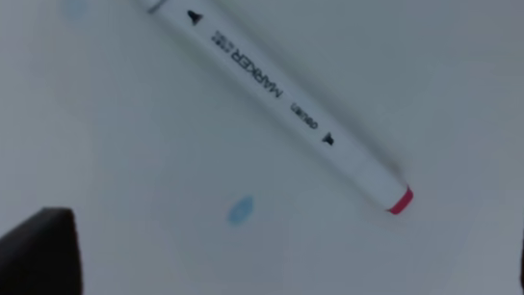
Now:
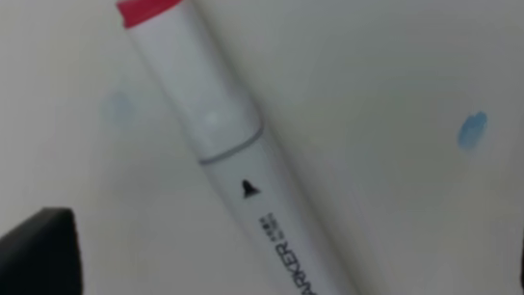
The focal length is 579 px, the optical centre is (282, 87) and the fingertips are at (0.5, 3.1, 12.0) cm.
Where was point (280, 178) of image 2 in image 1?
[213, 2]
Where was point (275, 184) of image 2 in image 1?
[212, 9]
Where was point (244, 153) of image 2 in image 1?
out of view
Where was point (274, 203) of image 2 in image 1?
[217, 23]
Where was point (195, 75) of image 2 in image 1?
out of view
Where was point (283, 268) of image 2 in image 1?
[242, 70]
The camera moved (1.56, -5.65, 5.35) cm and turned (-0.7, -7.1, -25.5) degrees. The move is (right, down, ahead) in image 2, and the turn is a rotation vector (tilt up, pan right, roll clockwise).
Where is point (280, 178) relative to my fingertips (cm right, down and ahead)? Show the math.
In image 1: (213, 2)
Lens distortion: small
Without the rotation = (213, 2) rotated by (0.7, 7.1, 25.5) degrees = (327, -10)
Parallax in y = -10 − 178 = -188 px
Pixels from centre = -10 − 87 = -97 px
Depth = (focal length × move down − pixels from centre × move ahead) ÷ parallax = (579 × (-5.65) − (-97) × 5.35) ÷ (-188) = (-3271.35 − (-518.95)) ÷ (-188) = -2752.4 ÷ (-188) = 14.6 cm
Right of the camera = (x − centre x) × depth ÷ focal length = (280 − 282) × 14.6 ÷ 579 = -0.1 cm
Down from the camera = (y − centre y) × depth ÷ focal length = (178 − 87) × 14.6 ÷ 579 = 2.3 cm
Offset = (right, down, depth) − fingertips = (-0.1, 2.3, 14.6) − (0.5, 3.1, 12.0) = (-0.6, -0.8, 2.6) cm
Would closing now pinch that exact spot? no
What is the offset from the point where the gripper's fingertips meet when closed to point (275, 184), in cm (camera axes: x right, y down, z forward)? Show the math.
In image 1: (212, 9)
Lens distortion: small
Without the rotation = (212, 9) rotated by (0.7, 7.1, 25.5) degrees = (323, -5)
Parallax in y = -5 − 184 = -189 px
Pixels from centre = -5 − 87 = -92 px
Depth = (focal length × move down − pixels from centre × move ahead) ÷ parallax = (579 × (-5.65) − (-92) × 5.35) ÷ (-189) = (-3271.35 − (-492.2)) ÷ (-189) = -2779.15 ÷ (-189) = 14.7 cm
Right of the camera = (x − centre x) × depth ÷ focal length = (275 − 282) × 14.7 ÷ 579 = -0.2 cm
Down from the camera = (y − centre y) × depth ÷ focal length = (184 − 87) × 14.7 ÷ 579 = 2.5 cm
Offset = (right, down, depth) − fingertips = (-0.2, 2.5, 14.7) − (0.5, 3.1, 12.0) = (-0.7, -0.6, 2.7) cm
Would closing now pinch that exact spot? no
